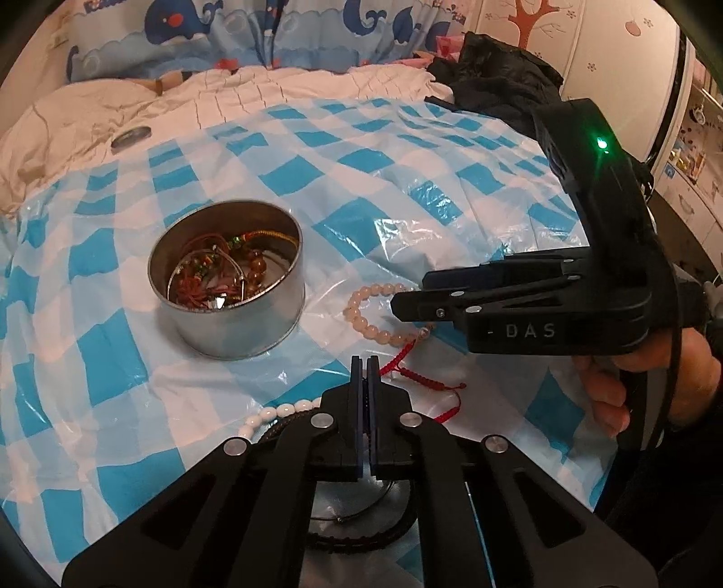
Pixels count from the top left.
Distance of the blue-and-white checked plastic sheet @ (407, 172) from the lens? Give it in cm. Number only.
30.2
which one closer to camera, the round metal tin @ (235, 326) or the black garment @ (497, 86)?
round metal tin
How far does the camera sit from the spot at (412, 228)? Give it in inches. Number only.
8.9
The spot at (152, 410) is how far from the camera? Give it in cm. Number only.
12.0
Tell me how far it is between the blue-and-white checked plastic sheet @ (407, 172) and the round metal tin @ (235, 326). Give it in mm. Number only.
261
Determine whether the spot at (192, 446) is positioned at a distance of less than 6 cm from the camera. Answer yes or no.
no
